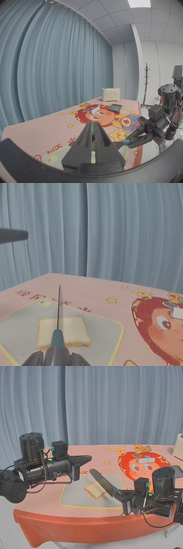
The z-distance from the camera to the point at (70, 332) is 17.7 centimeters.
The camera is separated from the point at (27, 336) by 16.0 centimeters.
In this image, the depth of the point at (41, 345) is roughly 13.6 centimeters.
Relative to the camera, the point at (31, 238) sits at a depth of 128.2 centimeters.
